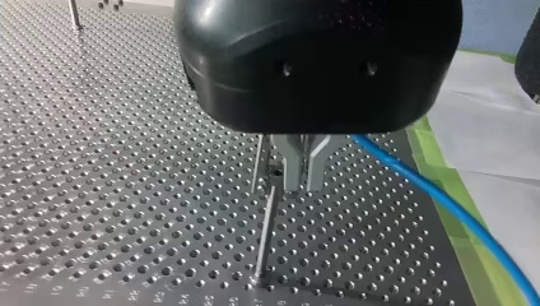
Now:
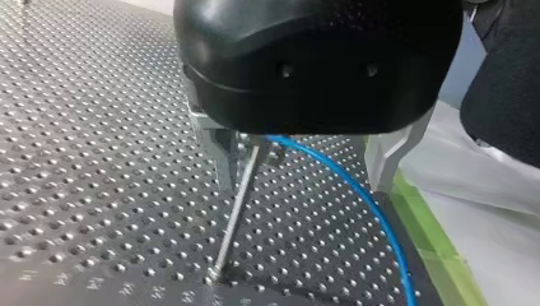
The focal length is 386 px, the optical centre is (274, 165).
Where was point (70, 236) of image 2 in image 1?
[137, 256]
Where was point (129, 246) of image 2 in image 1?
[184, 261]
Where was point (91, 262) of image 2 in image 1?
[154, 278]
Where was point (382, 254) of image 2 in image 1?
[413, 246]
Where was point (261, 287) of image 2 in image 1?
[296, 289]
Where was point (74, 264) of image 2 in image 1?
[142, 281]
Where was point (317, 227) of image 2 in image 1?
[349, 225]
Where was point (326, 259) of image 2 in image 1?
[357, 257]
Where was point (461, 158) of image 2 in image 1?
[512, 124]
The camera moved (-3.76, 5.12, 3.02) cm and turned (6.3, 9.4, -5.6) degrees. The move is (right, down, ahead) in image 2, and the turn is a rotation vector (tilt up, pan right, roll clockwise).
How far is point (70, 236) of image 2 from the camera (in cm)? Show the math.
In image 1: (137, 256)
Lens distortion: small
With the camera's turn undone = (137, 256) rotated by (-6.3, -9.4, 5.6) degrees = (43, 293)
Shift in y = 293 - 236 = 57 px
Pixels from centre = 293 - 165 = 128 px
Depth = (focal length × move down - pixels from centre × move ahead) / shift = (386 × 5.12 - 128 × 3.02) / 57 = (1976.32 - 386.56) / 57 = 1589.76 / 57 = 27.9 cm
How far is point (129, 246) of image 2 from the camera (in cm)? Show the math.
In image 1: (184, 261)
Lens distortion: small
With the camera's turn undone = (184, 261) rotated by (-6.3, -9.4, 5.6) degrees = (97, 301)
Shift in y = 301 - 246 = 55 px
Pixels from centre = 301 - 165 = 136 px
Depth = (focal length × move down - pixels from centre × move ahead) / shift = (386 × 5.12 - 136 × 3.02) / 55 = (1976.32 - 410.72) / 55 = 1565.6 / 55 = 28.5 cm
